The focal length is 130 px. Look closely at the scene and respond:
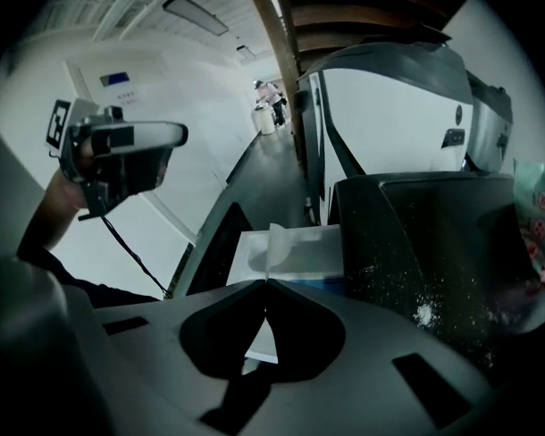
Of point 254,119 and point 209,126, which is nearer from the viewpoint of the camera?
point 209,126

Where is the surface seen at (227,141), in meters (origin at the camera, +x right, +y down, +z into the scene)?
(-0.801, -1.373, 2.135)

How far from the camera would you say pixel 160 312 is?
4.4 centimetres

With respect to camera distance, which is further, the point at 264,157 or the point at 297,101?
the point at 264,157

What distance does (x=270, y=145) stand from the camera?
9.407ft

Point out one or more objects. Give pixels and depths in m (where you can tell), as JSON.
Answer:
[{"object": "scoop", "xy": [279, 243]}, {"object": "drawer", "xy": [307, 254], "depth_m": 0.167}]

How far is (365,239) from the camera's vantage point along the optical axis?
10.7 centimetres

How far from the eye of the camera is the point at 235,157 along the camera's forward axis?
240.0 cm

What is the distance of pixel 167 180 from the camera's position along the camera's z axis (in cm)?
113.0

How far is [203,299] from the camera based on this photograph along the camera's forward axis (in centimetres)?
6.4

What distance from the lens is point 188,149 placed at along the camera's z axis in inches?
53.61

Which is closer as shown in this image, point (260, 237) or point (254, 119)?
point (260, 237)

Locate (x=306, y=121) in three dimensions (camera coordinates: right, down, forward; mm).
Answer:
(172, -476, 576)

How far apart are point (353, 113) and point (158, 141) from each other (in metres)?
0.418

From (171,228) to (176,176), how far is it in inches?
22.32

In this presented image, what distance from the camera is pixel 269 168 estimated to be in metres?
2.132

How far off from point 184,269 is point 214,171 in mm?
1410

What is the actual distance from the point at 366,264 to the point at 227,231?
0.589 ft
